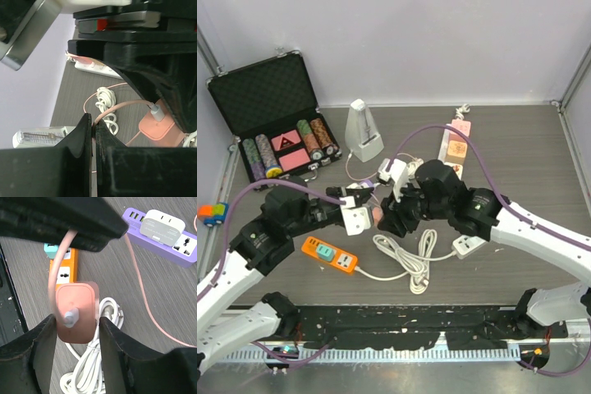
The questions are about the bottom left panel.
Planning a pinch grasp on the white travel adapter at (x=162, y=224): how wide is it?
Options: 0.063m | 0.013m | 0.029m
0.063m

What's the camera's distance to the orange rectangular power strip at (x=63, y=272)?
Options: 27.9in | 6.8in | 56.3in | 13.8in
13.8in

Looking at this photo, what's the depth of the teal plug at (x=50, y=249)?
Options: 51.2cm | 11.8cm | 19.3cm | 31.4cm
31.4cm

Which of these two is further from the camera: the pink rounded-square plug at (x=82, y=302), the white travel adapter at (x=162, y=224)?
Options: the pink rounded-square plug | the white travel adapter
the white travel adapter

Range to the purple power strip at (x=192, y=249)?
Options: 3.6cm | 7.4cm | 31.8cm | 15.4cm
31.8cm

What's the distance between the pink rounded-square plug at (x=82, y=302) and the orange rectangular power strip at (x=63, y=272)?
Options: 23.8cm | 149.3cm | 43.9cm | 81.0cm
23.8cm

